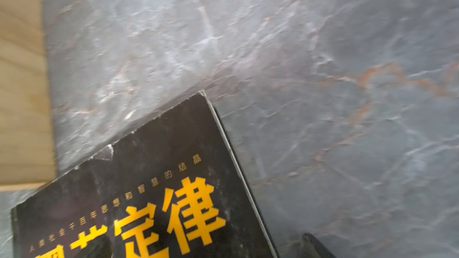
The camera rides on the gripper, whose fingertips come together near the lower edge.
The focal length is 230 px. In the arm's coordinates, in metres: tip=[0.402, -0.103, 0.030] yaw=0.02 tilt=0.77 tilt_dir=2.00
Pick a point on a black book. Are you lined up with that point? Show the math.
Black book: pixel (166, 244)
Spot straight below the gripper: (201, 251)
Error right in the image ≈ -0.015 m
Error up in the image ≈ 0.001 m
Image right, in the arm's axes = (cos(yaw), sin(yaw)) = (cos(0.02), sin(0.02)) = (1.000, 0.020)
Image up, in the arm's axes = (-sin(yaw), cos(yaw)) = (-0.020, 1.000)
Move = error right × image right + error up × image up = -0.015 × (1.000, 0.020) + 0.001 × (-0.020, 1.000) = (-0.015, 0.001) m
New position = tip + move = (0.402, -0.103) + (-0.015, 0.001) = (0.387, -0.102) m
Distance to move = √((-0.015)² + 0.001²) = 0.015 m
Lined up (within 0.02 m)? 0.015 < 0.02, so yes
